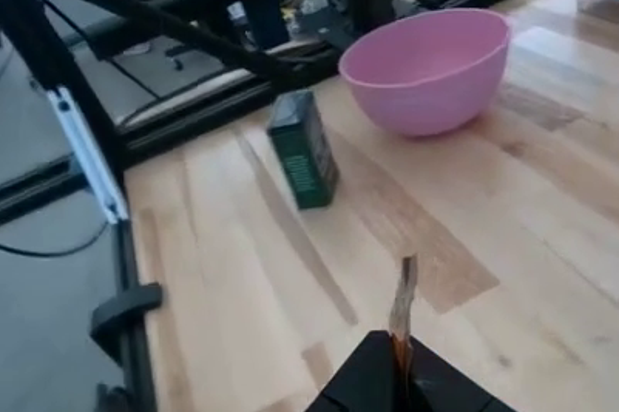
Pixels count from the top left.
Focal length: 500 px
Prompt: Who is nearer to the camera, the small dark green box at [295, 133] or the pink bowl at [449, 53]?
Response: small dark green box

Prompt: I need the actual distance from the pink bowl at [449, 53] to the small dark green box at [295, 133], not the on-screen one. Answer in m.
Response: 0.208

